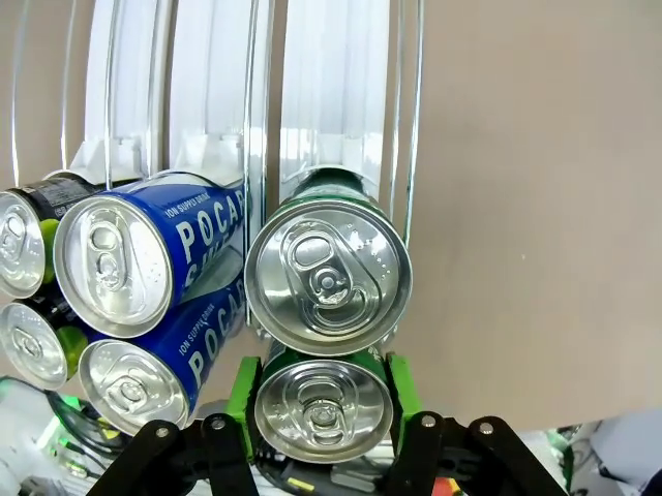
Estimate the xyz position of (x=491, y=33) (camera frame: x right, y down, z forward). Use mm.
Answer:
(110, -154, 211)

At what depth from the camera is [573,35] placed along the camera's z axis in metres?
0.21

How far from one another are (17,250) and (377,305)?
0.16m

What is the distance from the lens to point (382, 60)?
0.21m

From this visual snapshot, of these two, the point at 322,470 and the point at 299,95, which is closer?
the point at 299,95

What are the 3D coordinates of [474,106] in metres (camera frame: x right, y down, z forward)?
(0.096, -0.101, 0.228)

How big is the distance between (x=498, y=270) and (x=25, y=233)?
0.29 m

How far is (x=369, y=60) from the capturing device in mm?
214

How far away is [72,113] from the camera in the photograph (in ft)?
0.74

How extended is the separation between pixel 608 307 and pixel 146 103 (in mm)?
411

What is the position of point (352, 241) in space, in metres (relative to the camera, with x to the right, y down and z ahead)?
(0.006, -0.004, 0.106)

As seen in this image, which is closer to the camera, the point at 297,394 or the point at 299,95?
the point at 297,394

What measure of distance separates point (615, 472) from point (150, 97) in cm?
209.6

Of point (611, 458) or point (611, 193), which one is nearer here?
point (611, 193)

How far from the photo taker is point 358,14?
20.4 cm

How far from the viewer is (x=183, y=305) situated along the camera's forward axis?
15.9cm

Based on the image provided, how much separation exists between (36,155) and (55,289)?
169 mm

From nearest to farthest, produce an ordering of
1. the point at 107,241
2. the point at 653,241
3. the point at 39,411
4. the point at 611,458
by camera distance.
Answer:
the point at 107,241 < the point at 653,241 < the point at 39,411 < the point at 611,458

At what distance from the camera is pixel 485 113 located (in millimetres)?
229

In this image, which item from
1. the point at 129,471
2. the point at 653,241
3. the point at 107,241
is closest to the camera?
the point at 129,471

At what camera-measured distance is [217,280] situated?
0.20 meters

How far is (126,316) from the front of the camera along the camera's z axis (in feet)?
0.38

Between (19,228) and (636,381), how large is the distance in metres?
0.54
